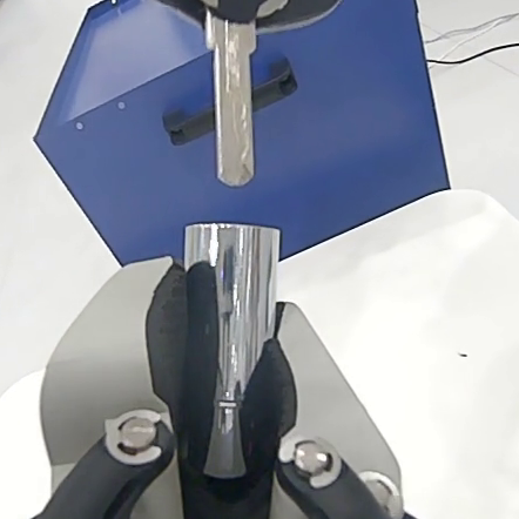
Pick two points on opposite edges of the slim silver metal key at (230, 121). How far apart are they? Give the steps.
Actual span: about 3.2 cm
Edges: (230, 22), (230, 186)
Apparent span = 186 - 22 = 164 px
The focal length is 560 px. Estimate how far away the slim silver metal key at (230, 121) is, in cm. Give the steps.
Depth = focal length * actual span / apparent span = 560 * 3.2 / 164 = 10.9 cm
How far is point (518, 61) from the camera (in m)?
1.930
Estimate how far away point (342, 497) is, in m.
0.083
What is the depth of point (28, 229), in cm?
254.9
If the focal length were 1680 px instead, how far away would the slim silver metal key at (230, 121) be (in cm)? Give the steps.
Depth = focal length * actual span / apparent span = 1680 * 3.2 / 164 = 32.8 cm
